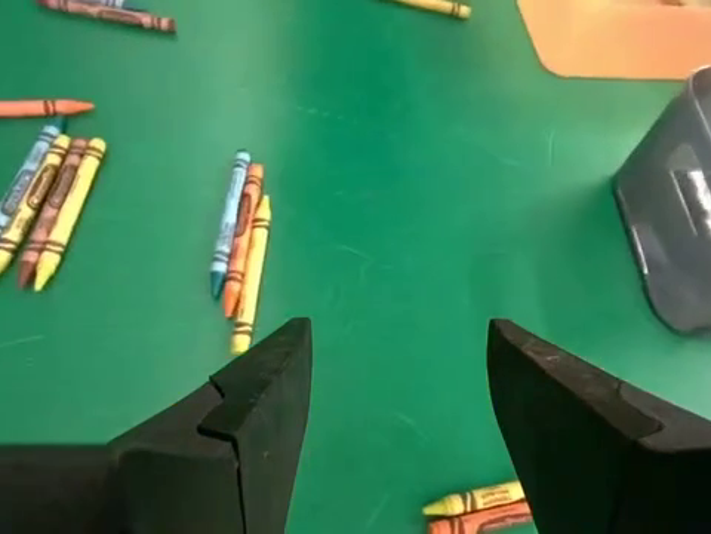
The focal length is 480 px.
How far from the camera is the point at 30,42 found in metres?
0.307

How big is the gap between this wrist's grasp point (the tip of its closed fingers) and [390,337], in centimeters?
14.7

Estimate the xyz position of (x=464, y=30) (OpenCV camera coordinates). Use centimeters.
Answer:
(8.5, -18.5, 37.3)

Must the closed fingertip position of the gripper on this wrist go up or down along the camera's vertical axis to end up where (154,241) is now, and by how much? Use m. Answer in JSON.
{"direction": "up", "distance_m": 0.031}

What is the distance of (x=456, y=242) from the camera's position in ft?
0.940

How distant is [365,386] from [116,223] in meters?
0.158

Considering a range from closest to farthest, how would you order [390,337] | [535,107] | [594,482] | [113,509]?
[113,509] < [594,482] < [390,337] < [535,107]

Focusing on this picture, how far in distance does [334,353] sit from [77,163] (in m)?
0.176

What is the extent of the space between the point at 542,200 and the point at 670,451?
10.83 inches

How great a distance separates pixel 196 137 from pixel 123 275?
0.315 ft

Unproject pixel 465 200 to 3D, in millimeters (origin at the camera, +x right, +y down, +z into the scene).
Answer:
(69, -41, 301)

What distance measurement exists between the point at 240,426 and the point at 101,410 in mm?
193

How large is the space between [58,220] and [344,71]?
0.202m

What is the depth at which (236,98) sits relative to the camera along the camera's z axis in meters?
0.310

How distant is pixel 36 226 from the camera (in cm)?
24.8

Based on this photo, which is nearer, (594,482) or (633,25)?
(594,482)

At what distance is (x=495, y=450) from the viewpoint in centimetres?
23.7

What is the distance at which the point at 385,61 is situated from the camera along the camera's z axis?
34.5 cm

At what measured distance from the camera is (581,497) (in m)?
0.071

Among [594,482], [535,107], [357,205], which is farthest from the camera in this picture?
[535,107]

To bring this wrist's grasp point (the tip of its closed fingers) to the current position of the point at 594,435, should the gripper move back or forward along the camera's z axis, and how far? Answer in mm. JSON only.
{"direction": "back", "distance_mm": 41}

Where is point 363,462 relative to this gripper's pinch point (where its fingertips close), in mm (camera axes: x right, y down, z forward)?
(-9, 74, 117)

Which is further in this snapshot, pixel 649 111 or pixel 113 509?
pixel 649 111

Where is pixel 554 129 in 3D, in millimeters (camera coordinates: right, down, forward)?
(142, -98, 338)

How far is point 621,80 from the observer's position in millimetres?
372

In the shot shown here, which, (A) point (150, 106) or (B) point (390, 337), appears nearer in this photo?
(B) point (390, 337)

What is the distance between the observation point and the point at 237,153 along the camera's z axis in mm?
285
